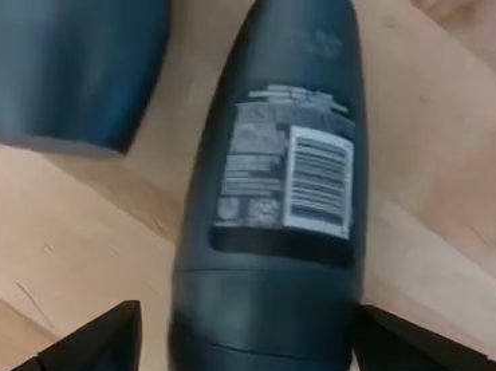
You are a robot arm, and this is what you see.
To get the grey Dove tube at column 272, row 243 sliding toward the dark grey oval tube at column 60, row 58, which side of it do I hit, right or left, camera view? Right
Seen from the camera, does reaching the dark grey oval tube at column 60, row 58 from its left put the hand between the grey Dove tube at column 272, row 243 and the dark grey oval tube at column 60, row 58? No
